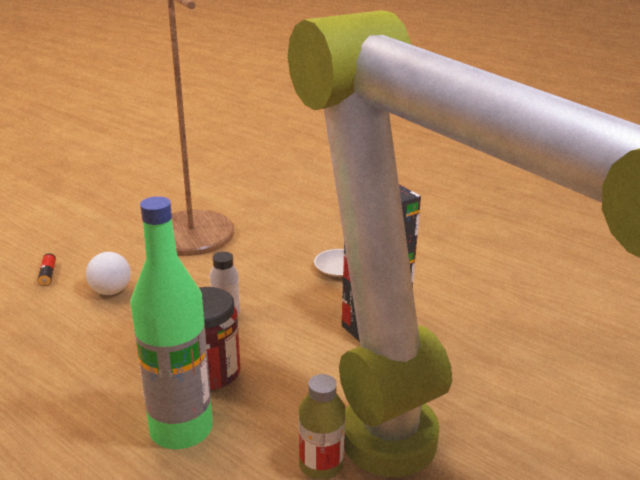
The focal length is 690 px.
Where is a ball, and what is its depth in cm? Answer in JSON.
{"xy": [108, 273], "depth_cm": 104.7}
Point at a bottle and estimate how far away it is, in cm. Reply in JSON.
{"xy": [321, 429], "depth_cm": 73.4}
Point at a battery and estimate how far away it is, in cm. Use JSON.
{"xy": [46, 269], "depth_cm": 111.1}
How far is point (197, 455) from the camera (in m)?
0.800
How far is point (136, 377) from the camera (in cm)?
91.7
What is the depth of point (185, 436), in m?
0.800
